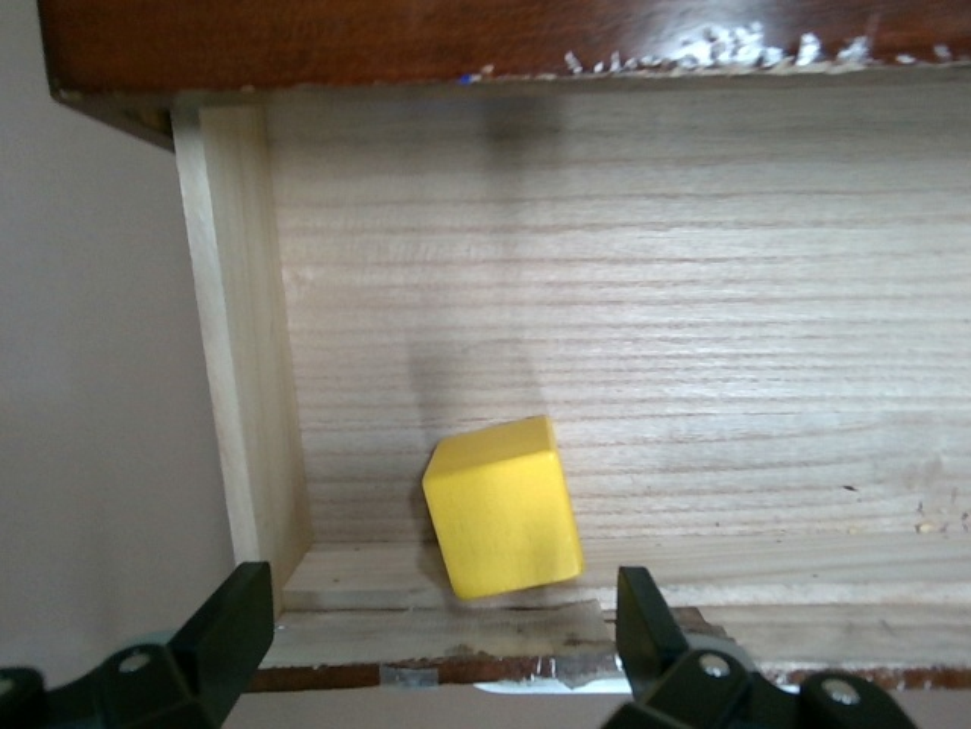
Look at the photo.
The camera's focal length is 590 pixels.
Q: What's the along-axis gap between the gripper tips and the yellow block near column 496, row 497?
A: It's 43 mm.
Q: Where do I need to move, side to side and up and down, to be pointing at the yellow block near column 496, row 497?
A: Shift it 14 mm right and 9 mm up.
